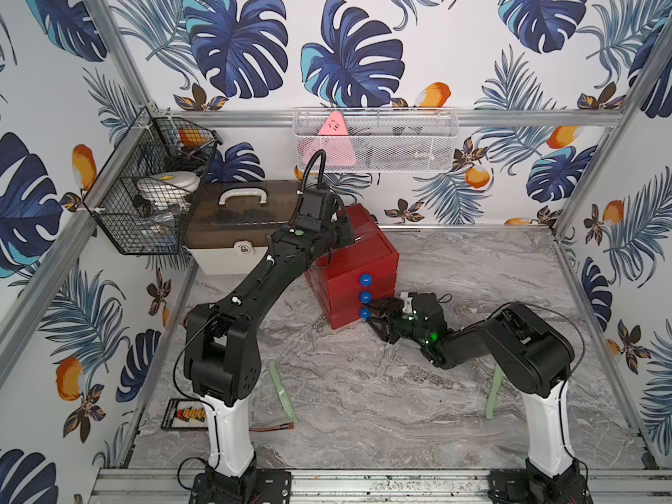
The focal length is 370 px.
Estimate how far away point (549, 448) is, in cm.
62.0
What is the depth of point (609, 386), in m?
0.914
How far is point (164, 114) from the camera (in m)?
0.934
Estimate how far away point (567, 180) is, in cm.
113.7
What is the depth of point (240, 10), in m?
0.782
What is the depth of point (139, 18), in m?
0.794
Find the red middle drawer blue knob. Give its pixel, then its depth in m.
(371, 292), 0.927 m
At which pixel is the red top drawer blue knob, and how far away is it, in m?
(369, 276), 0.871 m
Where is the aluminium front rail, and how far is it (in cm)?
(111, 494), 77.1 cm
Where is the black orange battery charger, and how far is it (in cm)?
(178, 416), 84.2 cm
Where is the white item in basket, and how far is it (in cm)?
(172, 191), 81.7 cm
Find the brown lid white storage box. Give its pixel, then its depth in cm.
(230, 228), 98.9 cm
